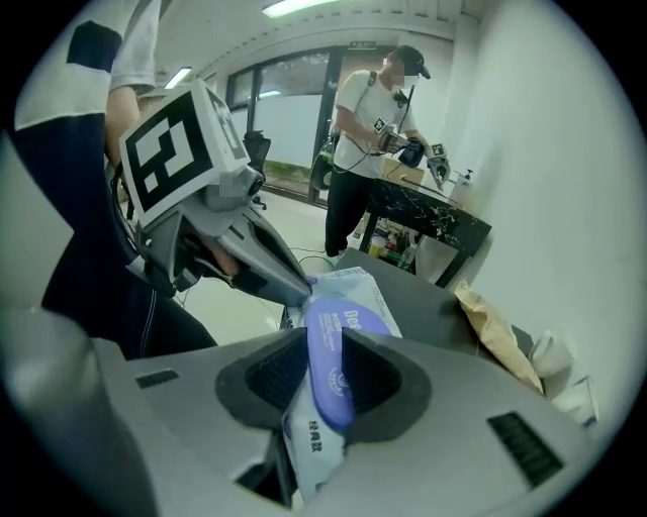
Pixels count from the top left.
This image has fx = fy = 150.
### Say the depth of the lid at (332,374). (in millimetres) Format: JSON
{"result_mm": 99}

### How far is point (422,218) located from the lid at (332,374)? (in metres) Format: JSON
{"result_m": 0.610}

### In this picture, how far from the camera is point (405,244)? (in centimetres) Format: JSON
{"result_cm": 113.8}

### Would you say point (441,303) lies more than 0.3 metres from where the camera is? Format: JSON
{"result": false}

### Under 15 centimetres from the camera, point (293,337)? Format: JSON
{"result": true}

